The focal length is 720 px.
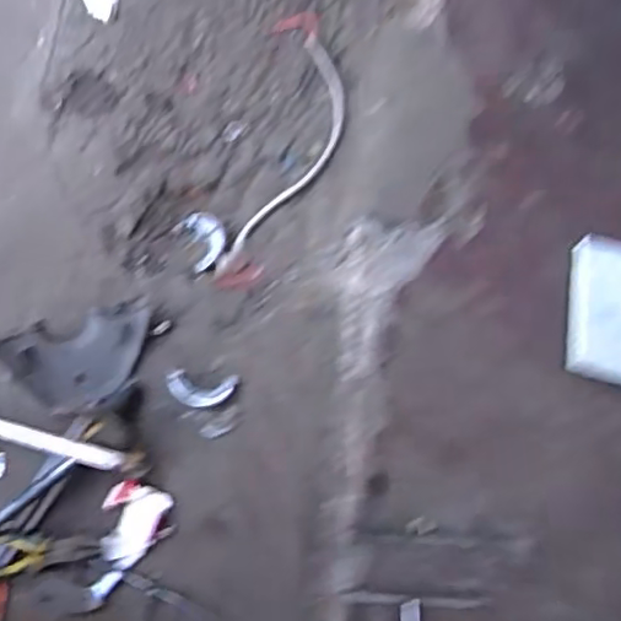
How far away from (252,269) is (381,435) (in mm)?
279

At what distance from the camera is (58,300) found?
0.950 meters

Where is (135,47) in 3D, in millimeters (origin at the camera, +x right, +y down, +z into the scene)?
(-268, -404, 1055)

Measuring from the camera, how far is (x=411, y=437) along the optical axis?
938mm

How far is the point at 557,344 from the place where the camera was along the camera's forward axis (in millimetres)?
980

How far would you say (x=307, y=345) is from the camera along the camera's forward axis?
98.4cm

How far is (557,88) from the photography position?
107.5 cm

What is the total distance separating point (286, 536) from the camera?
901mm

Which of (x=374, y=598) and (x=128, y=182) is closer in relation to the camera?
(x=374, y=598)

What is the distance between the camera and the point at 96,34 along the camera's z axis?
1.034 metres

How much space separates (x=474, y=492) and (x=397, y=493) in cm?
9.5

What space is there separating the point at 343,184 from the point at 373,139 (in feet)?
0.275

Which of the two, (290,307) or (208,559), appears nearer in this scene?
(208,559)

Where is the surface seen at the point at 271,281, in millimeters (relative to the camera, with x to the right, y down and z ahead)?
(-58, -42, 1016)

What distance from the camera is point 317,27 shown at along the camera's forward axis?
1069 mm

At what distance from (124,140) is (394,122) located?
393mm

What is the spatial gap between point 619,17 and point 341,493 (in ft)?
2.606

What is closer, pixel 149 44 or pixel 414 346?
pixel 414 346

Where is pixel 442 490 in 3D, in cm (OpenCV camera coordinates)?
(15.4, 21.6, 92.8)

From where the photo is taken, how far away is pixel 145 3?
1.078m

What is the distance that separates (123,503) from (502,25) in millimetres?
853
